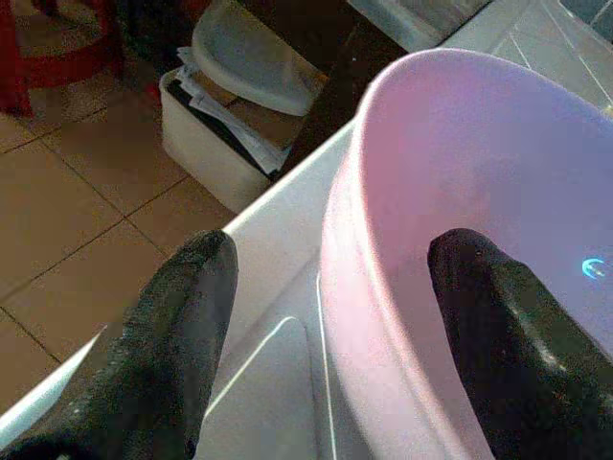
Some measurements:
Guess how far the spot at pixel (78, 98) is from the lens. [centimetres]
91 centimetres
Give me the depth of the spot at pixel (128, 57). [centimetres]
102 centimetres
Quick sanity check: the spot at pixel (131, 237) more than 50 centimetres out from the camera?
yes
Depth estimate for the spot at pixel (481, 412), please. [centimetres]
8 centimetres
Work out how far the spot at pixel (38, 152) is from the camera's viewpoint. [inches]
33 inches
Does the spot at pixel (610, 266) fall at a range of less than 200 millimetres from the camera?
yes
